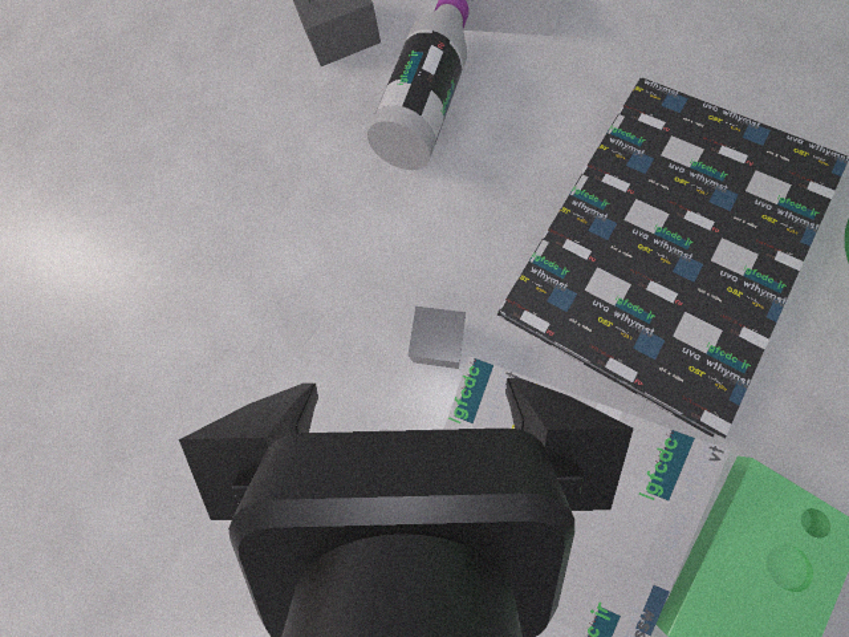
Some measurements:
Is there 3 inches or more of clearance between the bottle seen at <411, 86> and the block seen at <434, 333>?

Yep.

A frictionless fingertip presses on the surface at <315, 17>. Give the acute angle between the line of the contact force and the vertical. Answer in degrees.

1

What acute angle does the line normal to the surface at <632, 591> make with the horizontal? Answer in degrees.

72

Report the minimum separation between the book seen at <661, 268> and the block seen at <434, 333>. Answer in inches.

1

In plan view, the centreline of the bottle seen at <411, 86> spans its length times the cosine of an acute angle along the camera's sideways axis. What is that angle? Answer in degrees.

72

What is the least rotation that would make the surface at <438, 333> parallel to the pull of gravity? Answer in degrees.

90

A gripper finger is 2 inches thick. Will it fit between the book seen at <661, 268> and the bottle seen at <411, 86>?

Yep.

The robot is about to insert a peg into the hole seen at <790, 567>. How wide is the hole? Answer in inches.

1

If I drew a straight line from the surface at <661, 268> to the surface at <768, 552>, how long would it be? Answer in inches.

7

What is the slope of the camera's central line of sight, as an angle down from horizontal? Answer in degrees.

74

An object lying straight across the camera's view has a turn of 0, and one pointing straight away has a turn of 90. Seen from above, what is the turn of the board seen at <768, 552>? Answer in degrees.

55

